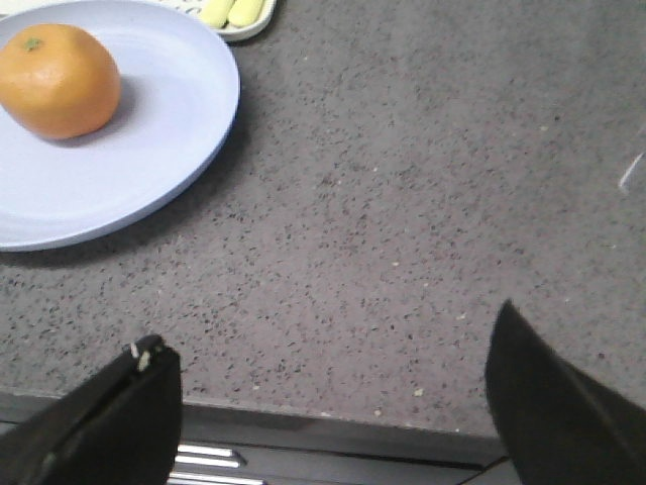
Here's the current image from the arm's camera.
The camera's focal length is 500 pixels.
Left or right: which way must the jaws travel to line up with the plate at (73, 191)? left
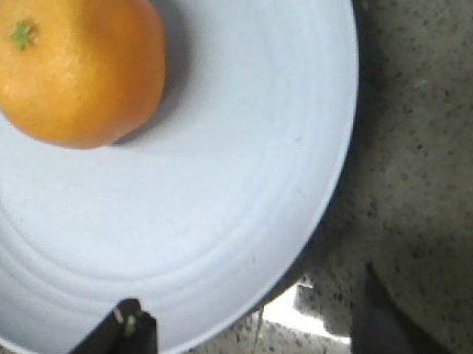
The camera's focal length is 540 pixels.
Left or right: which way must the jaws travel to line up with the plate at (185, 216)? left
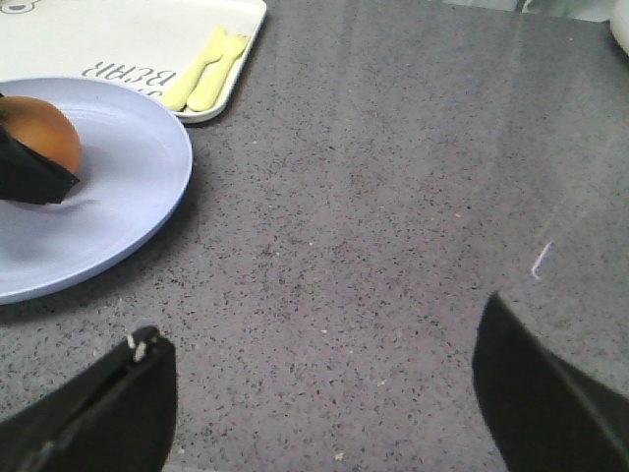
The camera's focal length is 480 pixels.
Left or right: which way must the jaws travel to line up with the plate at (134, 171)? left
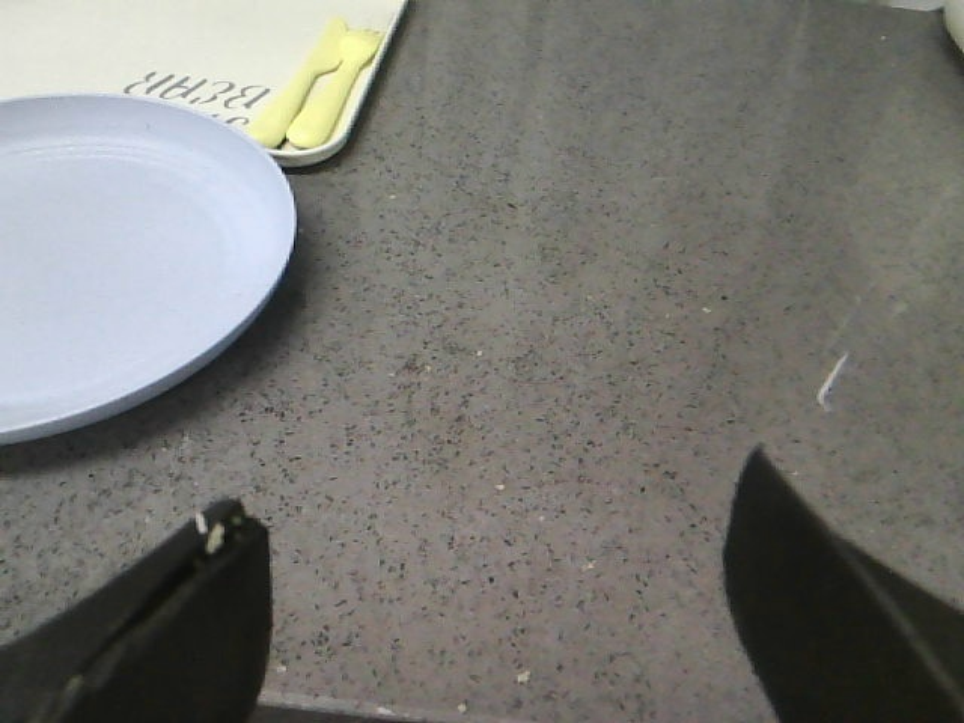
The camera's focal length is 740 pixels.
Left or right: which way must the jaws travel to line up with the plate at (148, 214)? left
